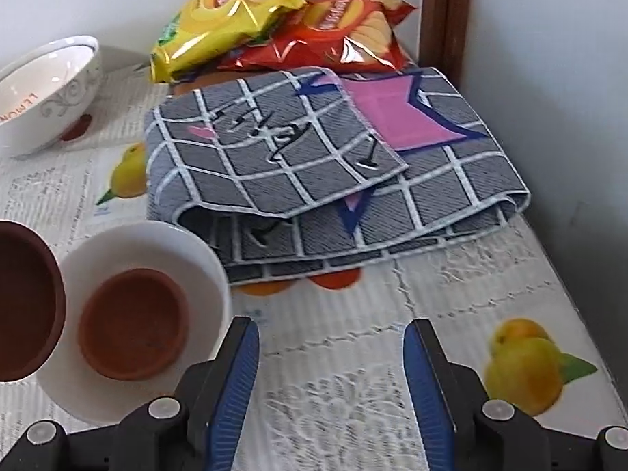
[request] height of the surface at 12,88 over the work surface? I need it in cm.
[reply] Its height is 4 cm.
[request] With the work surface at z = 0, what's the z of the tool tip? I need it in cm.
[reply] The tips are 11 cm up.
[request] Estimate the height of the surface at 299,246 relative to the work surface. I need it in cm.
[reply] It's 2 cm up.
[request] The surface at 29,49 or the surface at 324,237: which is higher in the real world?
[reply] The surface at 29,49 is higher.
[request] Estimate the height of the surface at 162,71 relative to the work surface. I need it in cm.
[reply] It's 3 cm up.
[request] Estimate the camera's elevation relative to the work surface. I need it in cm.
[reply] It's 23 cm up.
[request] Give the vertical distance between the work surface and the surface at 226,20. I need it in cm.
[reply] Its height is 8 cm.
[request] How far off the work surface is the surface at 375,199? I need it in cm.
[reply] Its height is 2 cm.
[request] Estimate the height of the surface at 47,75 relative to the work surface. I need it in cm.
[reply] Its height is 3 cm.
